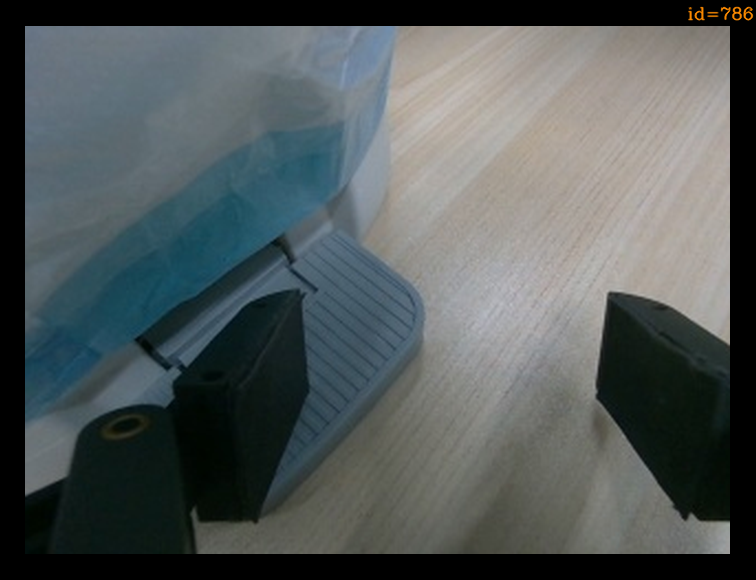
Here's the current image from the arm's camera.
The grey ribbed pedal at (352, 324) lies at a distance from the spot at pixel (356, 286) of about 0.01 m.
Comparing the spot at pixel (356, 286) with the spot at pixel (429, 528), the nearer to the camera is the spot at pixel (429, 528).
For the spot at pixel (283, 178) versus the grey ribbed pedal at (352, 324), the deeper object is the grey ribbed pedal at (352, 324).
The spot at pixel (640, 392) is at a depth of 0.08 m.
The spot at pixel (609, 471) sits 0.10 m from the camera.
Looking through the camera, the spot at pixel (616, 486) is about 0.10 m away.
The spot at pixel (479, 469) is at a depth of 0.11 m.
